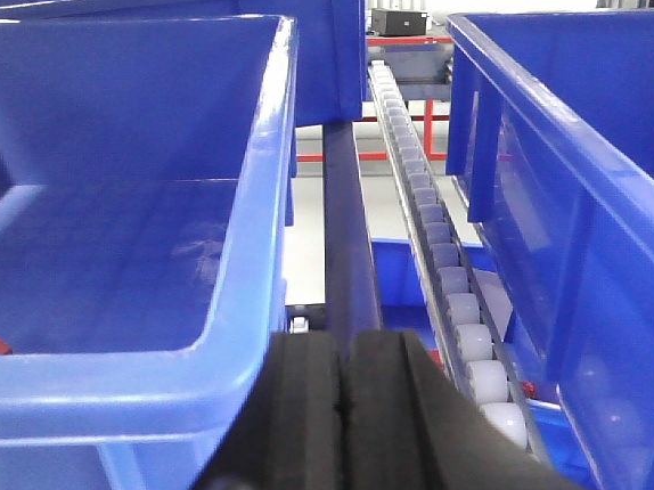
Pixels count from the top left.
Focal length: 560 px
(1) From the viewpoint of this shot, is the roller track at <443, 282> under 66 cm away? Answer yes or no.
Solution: yes
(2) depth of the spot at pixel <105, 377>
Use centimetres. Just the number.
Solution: 14.3
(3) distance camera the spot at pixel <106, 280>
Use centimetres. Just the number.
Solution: 46.4
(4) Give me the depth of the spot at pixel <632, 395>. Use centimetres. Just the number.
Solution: 26.2
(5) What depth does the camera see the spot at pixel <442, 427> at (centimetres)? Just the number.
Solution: 8.1
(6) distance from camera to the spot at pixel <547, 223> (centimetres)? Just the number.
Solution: 35.0
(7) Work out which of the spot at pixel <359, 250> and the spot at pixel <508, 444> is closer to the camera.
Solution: spot at pixel <508, 444>
